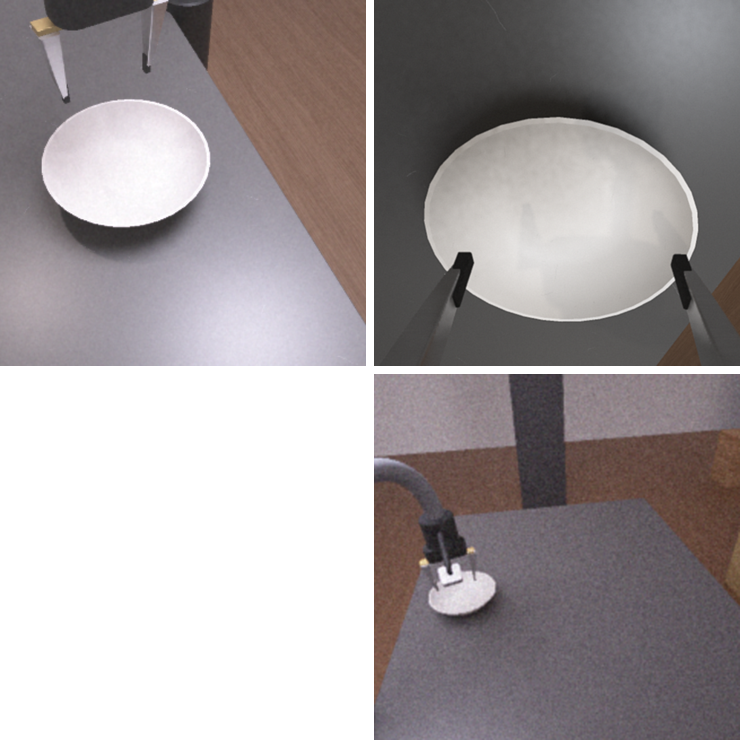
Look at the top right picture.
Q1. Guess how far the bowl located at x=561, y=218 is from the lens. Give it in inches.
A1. Close to 10.0 inches.

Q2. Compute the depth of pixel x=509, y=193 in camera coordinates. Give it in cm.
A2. 24.5 centimetres.

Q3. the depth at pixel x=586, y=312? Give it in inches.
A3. I'd say 10.4 inches.

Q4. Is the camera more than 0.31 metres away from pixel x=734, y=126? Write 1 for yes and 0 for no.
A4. 0

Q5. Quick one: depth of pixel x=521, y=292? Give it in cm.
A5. Roughly 27.0 centimetres from the viewpoint.

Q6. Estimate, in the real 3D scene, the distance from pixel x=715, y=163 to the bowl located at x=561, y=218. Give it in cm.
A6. It comes to 11.9 centimetres.

